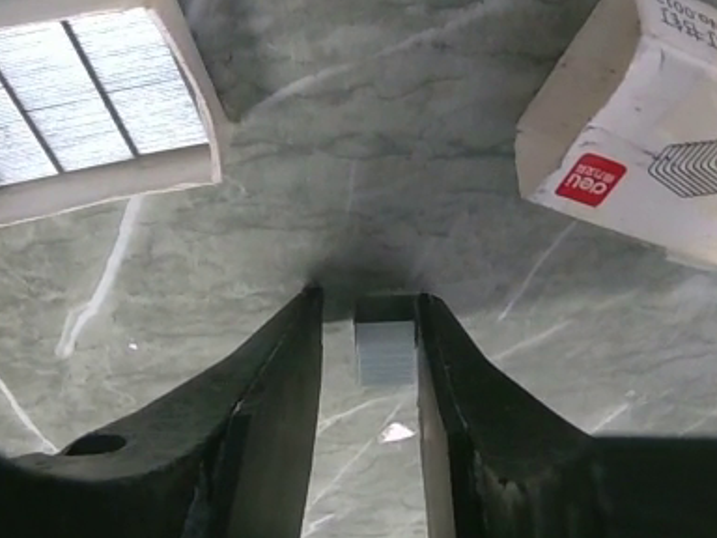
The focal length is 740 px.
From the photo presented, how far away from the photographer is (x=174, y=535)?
57 mm

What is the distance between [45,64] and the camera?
102mm

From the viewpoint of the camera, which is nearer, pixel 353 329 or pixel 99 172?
pixel 99 172

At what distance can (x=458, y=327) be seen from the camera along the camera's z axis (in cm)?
12.1

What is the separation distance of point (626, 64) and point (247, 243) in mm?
75

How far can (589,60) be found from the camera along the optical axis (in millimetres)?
102

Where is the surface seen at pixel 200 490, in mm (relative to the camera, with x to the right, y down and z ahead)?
(-13, 19, 65)

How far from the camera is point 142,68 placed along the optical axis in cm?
10.3

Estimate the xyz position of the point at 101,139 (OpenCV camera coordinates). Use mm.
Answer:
(-39, -20, 112)

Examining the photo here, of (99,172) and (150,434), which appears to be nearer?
(150,434)

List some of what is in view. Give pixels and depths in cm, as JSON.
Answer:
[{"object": "staple box", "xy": [714, 155], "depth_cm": 10.4}]

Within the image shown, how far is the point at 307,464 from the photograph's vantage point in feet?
0.451

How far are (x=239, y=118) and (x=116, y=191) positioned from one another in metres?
0.022

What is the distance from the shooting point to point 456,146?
12.2 centimetres

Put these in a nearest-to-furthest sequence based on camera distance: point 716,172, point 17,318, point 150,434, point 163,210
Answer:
point 150,434
point 716,172
point 163,210
point 17,318

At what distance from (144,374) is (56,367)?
1.9 centimetres

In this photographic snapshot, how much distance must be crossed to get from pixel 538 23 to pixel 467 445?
6.4cm

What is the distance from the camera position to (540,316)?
15.7cm
